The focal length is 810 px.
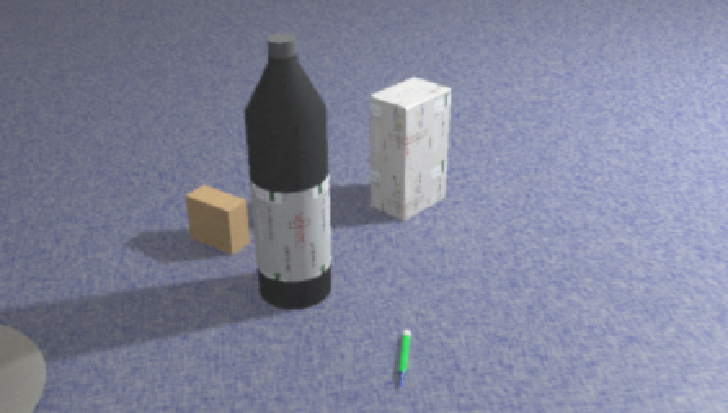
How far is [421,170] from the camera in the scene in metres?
1.095

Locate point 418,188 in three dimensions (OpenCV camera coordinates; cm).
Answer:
(7.3, -2.4, 110.5)

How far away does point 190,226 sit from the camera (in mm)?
1057

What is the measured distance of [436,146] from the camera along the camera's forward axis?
110.1 centimetres

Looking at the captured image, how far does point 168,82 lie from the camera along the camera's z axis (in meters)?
1.561

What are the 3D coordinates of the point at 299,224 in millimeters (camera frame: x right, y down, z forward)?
(-71, 19, 880)

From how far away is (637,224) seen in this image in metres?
1.100

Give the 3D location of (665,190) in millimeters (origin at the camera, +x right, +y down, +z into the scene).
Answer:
(419, -23, 1179)

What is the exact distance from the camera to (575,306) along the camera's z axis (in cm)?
94.6

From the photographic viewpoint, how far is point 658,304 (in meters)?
0.950

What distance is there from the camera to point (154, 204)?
1.146 metres

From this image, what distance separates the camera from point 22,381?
0.808 metres
